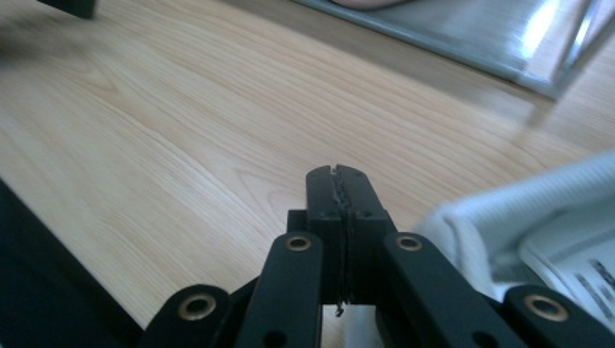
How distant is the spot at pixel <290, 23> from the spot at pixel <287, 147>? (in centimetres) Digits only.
15.9
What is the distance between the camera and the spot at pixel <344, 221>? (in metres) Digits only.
0.084
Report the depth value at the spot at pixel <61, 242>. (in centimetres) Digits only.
18.9
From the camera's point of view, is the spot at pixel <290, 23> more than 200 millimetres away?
Yes.
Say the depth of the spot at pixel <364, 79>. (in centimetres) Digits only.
26.7
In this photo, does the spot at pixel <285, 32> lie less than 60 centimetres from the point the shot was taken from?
Yes.
